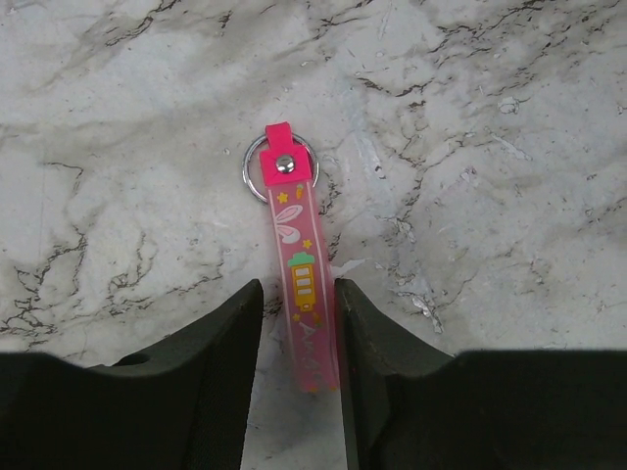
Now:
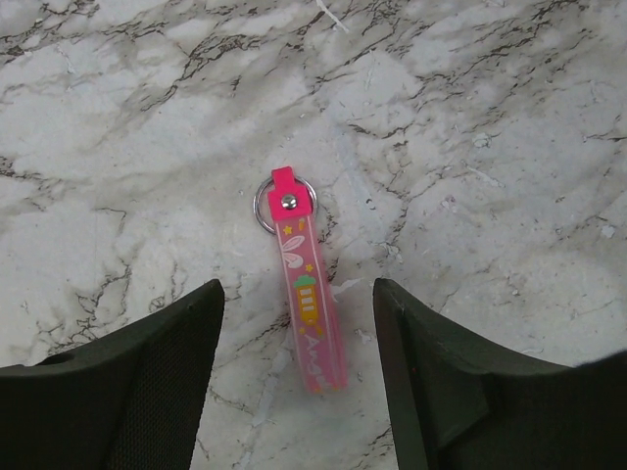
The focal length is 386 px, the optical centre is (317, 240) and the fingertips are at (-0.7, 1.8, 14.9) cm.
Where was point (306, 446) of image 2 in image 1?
[294, 456]
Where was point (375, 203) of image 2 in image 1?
[386, 171]
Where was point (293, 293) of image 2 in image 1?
[287, 273]
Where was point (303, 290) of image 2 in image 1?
[298, 270]
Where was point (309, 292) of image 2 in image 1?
[306, 272]
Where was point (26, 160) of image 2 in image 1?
out of view
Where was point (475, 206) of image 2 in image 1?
[499, 180]
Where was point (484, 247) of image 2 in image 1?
[506, 227]
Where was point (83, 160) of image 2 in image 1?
[29, 101]
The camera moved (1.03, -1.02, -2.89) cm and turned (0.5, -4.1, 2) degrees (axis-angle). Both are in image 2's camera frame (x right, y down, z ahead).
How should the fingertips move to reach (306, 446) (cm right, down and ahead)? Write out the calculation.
In image 1: (294, 456)
Lens distortion: small
With the camera's turn undone = (294, 456) rotated by (-0.5, 4.1, -2) degrees = (329, 460)
Parallax in x = 329 − 306 = 23 px
Pixels from centre = 329 − 317 = 12 px
Depth = (focal length × move right − pixels from centre × move ahead) ÷ parallax = (386 × 1.03 − 12 × (-2.89)) ÷ 23 = (397.58 − (-34.68)) ÷ 23 = 432.26 ÷ 23 = 18.8 cm
Right of the camera ≈ -0.5 cm
Down from the camera ≈ 10.2 cm
From the fingertips = (right, down, depth) − fingertips = (-0.5, 10.2, 18.8) − (-0.7, 1.8, 14.9) = (0.2, 8.4, 3.9) cm
Between the fingers? no
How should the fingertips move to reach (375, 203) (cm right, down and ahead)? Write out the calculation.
In image 1: (386, 171)
Lens distortion: small
With the camera's turn undone = (386, 171) rotated by (-0.5, 4.1, -2) degrees = (412, 171)
Parallax in x = 412 − 375 = 37 px
Pixels from centre = 412 − 317 = 95 px
Depth = (focal length × move right − pixels from centre × move ahead) ÷ parallax = (386 × 1.03 − 95 × (-2.89)) ÷ 37 = (397.58 − (-274.55)) ÷ 37 = 672.13 ÷ 37 = 18.2 cm
Right of the camera = (x − centre x) × depth ÷ focal length = (375 − 317) × 18.2 ÷ 386 = 2.7 cm
Down from the camera = (y − centre y) × depth ÷ focal length = (203 − 240) × 18.2 ÷ 386 = -1.7 cm
From the fingertips = (right, down, depth) − fingertips = (2.7, -1.7, 18.2) − (-0.7, 1.8, 14.9) = (3.4, -3.5, 3.3) cm
Between the fingers? no
